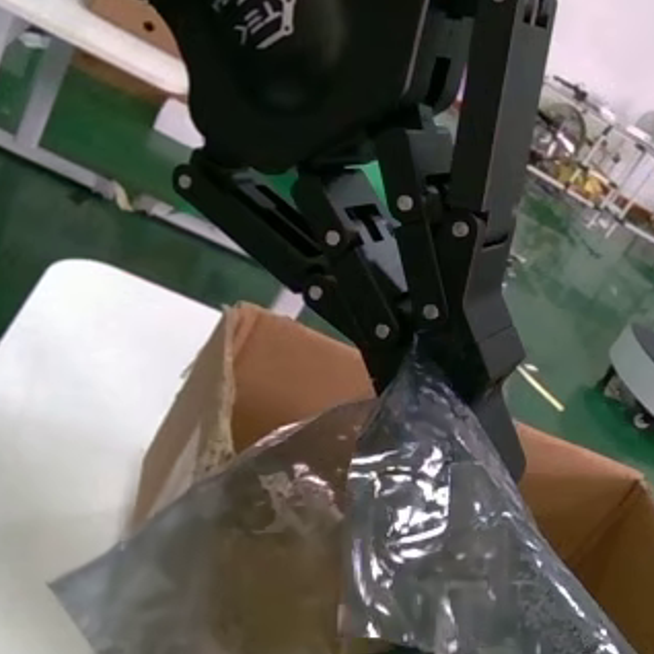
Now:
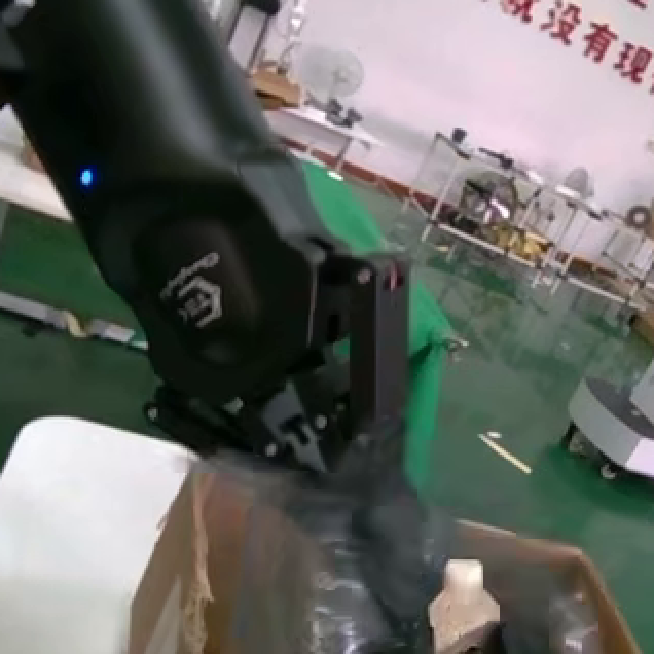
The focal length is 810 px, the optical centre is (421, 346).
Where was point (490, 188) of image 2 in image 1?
[558, 120]
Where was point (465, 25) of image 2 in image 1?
out of view
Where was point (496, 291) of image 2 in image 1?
[550, 226]
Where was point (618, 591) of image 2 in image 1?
hidden
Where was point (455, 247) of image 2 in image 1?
hidden
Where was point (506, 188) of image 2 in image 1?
[575, 122]
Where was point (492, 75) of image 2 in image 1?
[577, 0]
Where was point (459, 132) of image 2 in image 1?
hidden
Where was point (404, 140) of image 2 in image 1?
hidden
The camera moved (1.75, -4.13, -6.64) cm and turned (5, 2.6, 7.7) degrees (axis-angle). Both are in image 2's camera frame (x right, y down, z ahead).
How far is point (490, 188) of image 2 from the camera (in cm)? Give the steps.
Match in image 1: (558, 120)
Lens distortion: small
Without the rotation = (558, 120) rotated by (-5, -2.6, -7.7) degrees = (492, 182)
Parallax in y = 182 - 188 = -6 px, too small to triangulate
Estimated depth ≈ 626.2 cm
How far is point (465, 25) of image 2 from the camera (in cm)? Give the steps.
Match in image 1: out of view, so can't triangulate
Estimated depth ≈ 629.9 cm
